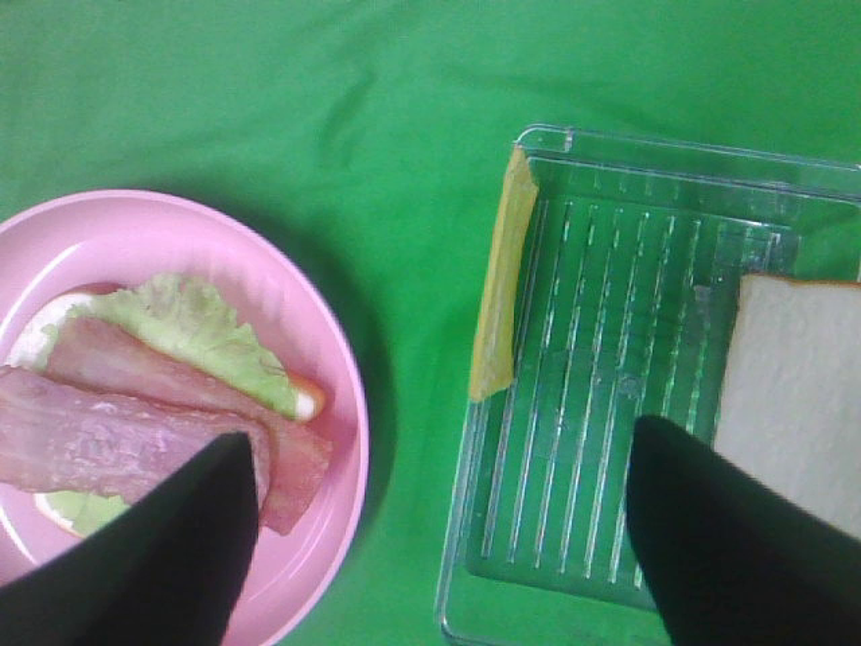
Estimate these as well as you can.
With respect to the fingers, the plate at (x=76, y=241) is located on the left.
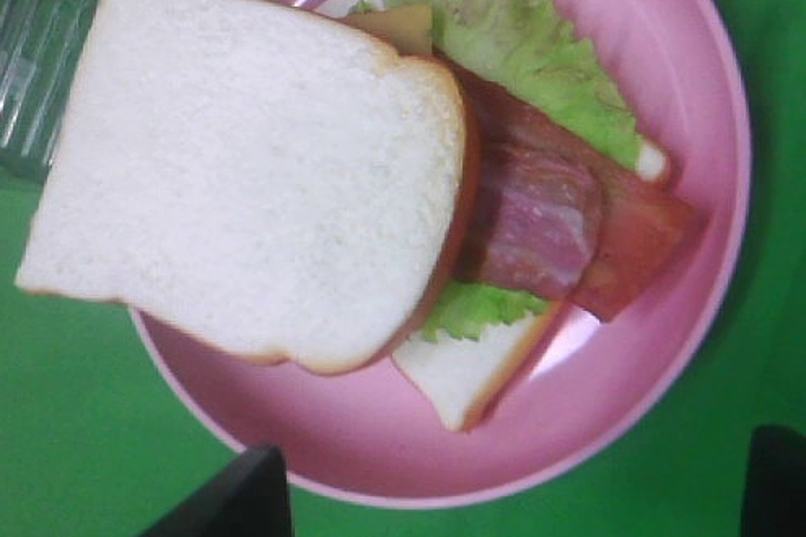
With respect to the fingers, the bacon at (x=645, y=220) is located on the right.
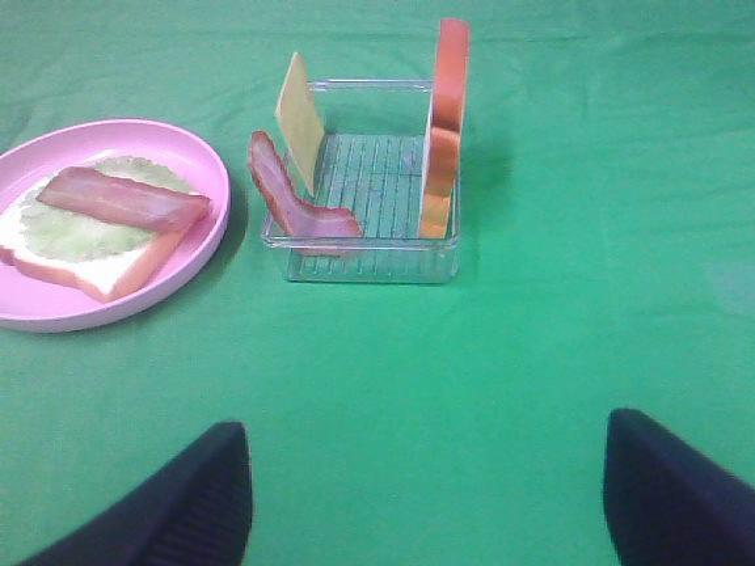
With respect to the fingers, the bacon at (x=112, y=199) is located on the left.
